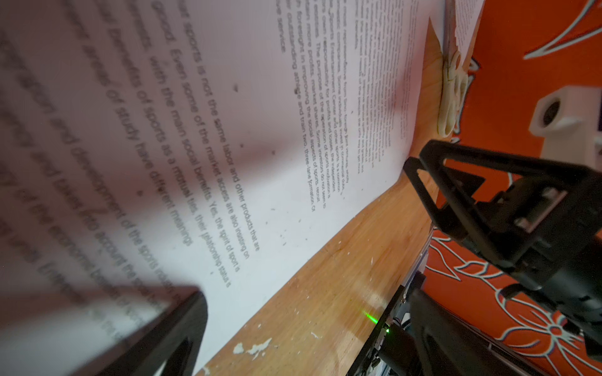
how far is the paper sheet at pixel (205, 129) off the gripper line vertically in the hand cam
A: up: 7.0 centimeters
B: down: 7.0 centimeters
A
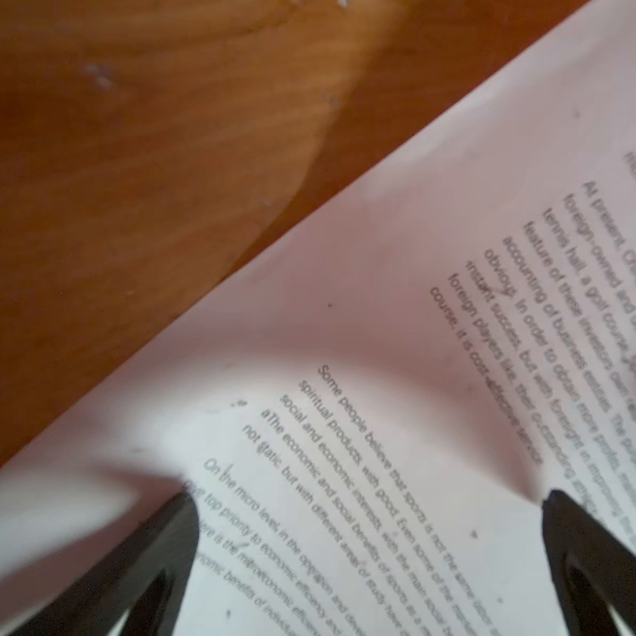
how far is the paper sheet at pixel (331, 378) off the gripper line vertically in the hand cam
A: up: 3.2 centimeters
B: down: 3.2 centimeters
A
